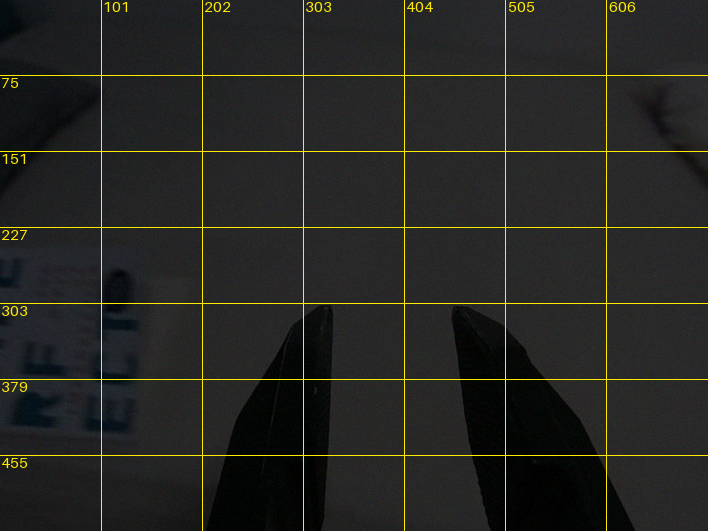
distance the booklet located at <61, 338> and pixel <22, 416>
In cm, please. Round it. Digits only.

7

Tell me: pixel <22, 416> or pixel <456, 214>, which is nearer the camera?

pixel <22, 416>

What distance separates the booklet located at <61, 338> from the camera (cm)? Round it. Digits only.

36

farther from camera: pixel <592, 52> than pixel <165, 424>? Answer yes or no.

yes

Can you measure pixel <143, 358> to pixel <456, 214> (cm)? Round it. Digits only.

36

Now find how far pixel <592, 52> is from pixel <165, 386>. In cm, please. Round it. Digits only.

91

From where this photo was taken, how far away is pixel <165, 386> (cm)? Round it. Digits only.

38

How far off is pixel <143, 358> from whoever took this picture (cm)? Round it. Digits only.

40

